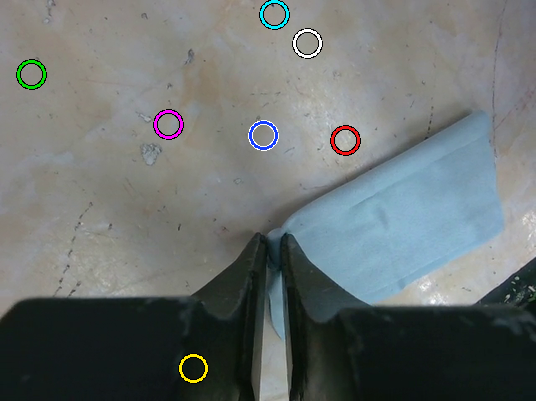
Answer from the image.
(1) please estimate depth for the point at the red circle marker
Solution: Around 153 millimetres.
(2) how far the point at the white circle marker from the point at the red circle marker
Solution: Looks like 46 millimetres.
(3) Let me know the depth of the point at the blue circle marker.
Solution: Around 145 millimetres.
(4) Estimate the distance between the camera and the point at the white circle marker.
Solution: The depth is 143 millimetres.
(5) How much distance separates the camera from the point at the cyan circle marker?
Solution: I'd say 138 millimetres.
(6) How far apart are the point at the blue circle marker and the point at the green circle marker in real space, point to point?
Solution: I get 94 millimetres.
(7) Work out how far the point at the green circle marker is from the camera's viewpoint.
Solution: The point at the green circle marker sits about 125 millimetres away.
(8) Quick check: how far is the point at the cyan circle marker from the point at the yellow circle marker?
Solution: I'd say 142 millimetres.
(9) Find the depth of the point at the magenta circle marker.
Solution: Somewhere near 138 millimetres.
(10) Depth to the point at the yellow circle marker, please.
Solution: I'd estimate 36 millimetres.
